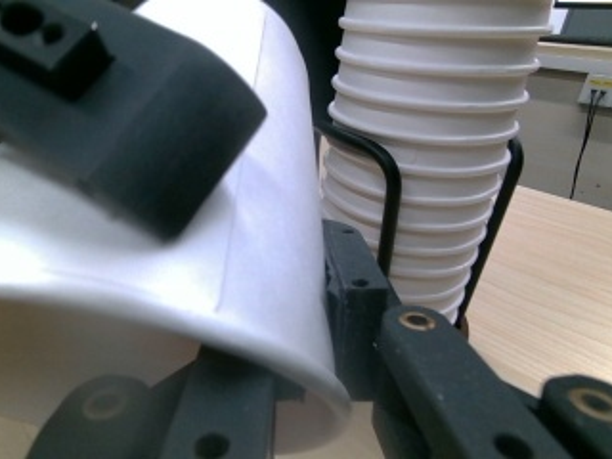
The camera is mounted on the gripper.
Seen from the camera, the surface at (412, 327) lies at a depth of 73 mm.
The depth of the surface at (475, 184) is 187 mm.
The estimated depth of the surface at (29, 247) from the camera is 53 mm.
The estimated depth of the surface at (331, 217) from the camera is 215 mm.
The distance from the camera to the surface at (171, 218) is 59 mm.
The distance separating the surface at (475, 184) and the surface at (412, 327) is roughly 132 mm.
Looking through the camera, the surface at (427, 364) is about 64 mm away.
